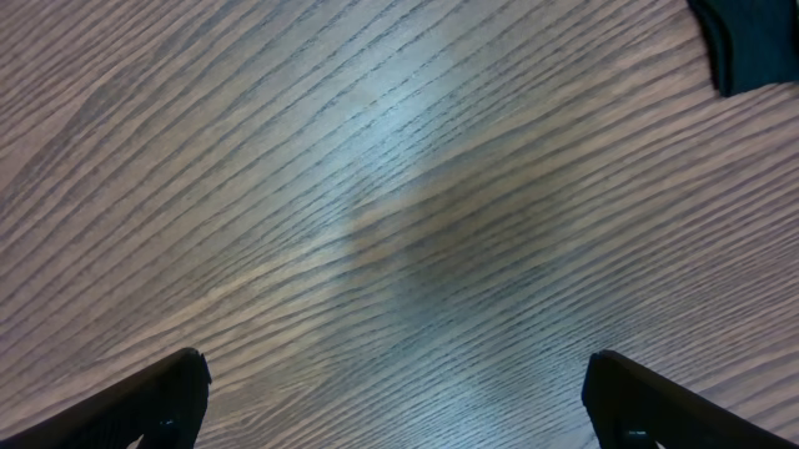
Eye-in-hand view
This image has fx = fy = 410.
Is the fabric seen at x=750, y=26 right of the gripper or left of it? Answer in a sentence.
Relative to the end effector, the fabric falls on the right.
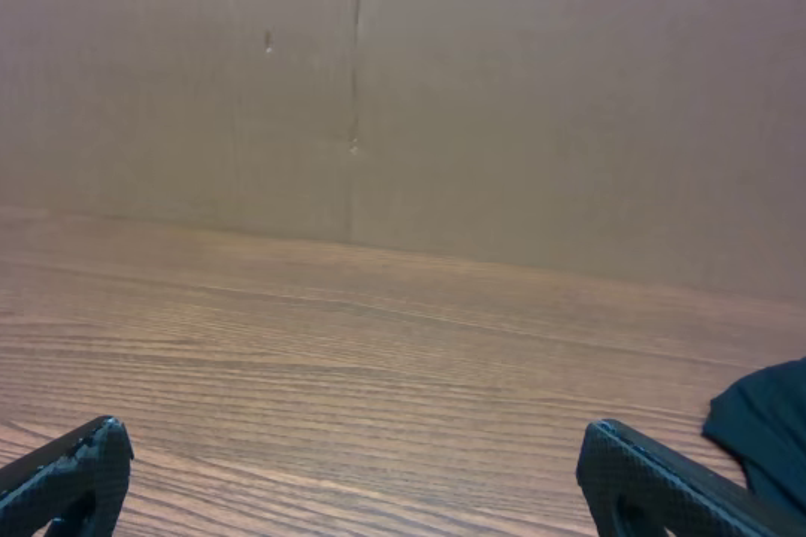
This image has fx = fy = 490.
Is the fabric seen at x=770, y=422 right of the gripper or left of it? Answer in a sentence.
Relative to the end effector, the fabric seen at x=770, y=422 falls on the right.
